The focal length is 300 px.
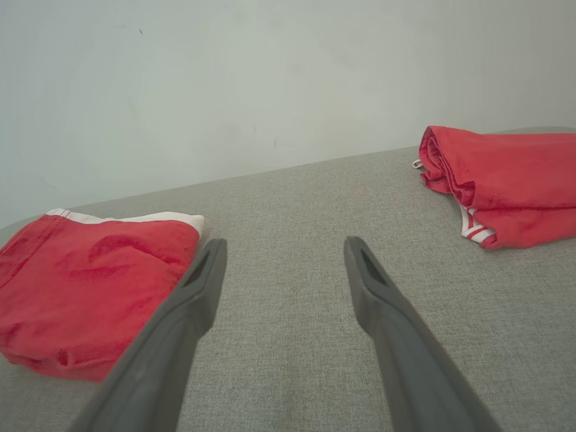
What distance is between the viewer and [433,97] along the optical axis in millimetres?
545

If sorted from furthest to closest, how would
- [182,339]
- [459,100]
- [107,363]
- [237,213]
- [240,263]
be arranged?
[459,100] → [237,213] → [240,263] → [107,363] → [182,339]

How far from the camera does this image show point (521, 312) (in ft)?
0.554

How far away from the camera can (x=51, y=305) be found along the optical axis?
0.205 m

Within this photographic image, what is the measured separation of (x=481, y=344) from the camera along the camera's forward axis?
159mm

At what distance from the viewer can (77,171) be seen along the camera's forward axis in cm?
70.1

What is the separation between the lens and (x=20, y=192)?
0.750 m

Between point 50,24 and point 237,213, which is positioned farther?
point 50,24

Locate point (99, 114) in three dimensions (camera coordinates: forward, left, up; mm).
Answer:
(632, 390, 210)

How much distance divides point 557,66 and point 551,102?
6.0 cm

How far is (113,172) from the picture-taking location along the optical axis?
0.691 m

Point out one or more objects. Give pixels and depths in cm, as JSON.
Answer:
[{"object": "folded garment", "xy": [72, 288], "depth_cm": 21.9}]

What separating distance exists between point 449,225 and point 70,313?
29.6 cm

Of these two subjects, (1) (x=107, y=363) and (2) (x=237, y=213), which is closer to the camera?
(1) (x=107, y=363)

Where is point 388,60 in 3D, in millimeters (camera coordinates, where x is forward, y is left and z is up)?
(527, -176, 270)

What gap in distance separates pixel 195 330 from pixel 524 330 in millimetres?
185

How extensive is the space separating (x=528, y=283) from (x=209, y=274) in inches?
8.15

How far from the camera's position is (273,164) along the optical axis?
640 millimetres
